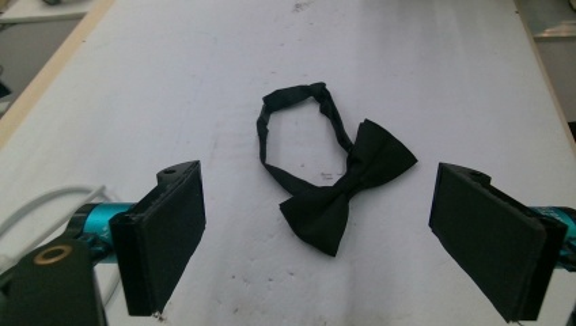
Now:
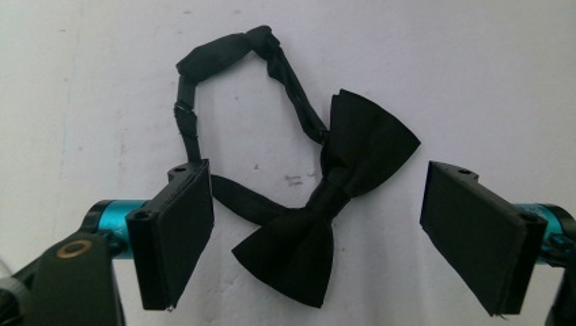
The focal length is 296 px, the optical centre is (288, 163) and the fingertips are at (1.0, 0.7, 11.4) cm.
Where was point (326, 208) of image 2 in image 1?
[346, 188]
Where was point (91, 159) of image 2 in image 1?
[193, 149]
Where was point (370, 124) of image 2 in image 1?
[382, 141]
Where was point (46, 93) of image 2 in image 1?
[174, 108]
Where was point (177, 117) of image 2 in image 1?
[257, 126]
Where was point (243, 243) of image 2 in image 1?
[286, 203]
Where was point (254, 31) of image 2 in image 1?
[315, 85]
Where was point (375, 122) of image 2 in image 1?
[385, 141]
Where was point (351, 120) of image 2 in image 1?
[369, 137]
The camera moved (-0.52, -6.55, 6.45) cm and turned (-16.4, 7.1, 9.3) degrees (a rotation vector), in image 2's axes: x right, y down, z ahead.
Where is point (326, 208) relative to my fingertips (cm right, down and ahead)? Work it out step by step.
Same point in image 1: (346, 188)
Lens distortion: small
Corrected for the turn = (346, 188) rotated by (16.4, -7.1, -9.3) degrees = (306, 96)
Parallax in y = 96 - 208 = -112 px
Pixels from centre = 96 - 163 = -67 px
Depth = (focal length * move down - pixels from centre * move ahead) / parallax = (296 * (-6.55) - (-67) * 6.45) / (-112) = (-1938.8 - (-432.15)) / (-112) = -1506.65 / (-112) = 13.5 cm
Right of the camera = (x - centre x) * depth / focal length = (326 - 288) * 13.5 / 296 = 1.7 cm
Down from the camera = (y - centre y) * depth / focal length = (208 - 163) * 13.5 / 296 = 2.1 cm
From the fingertips = (right, down, depth) - fingertips = (1.7, 2.1, 13.5) - (1.0, 0.7, 11.4) = (0.7, 1.4, 2.1) cm
If I closed now, would that point be between the fingertips? no
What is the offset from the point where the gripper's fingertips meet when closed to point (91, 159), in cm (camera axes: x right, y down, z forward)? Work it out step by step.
Same point in image 1: (193, 149)
Lens distortion: small
Corrected for the turn = (193, 149) rotated by (16.4, -7.1, -9.3) degrees = (136, 79)
Parallax in y = 79 - 159 = -80 px
Pixels from centre = 79 - 163 = -84 px
Depth = (focal length * move down - pixels from centre * move ahead) / parallax = (296 * (-6.55) - (-84) * 6.45) / (-80) = (-1938.8 - (-541.8)) / (-80) = -1397 / (-80) = 17.5 cm
Right of the camera = (x - centre x) * depth / focal length = (91 - 288) * 17.5 / 296 = -11.6 cm
Down from the camera = (y - centre y) * depth / focal length = (159 - 163) * 17.5 / 296 = -0.2 cm
From the fingertips = (right, down, depth) - fingertips = (-11.6, -0.2, 17.5) - (1.0, 0.7, 11.4) = (-12.6, -0.9, 6.1) cm
If I closed now, would that point be between the fingertips? no
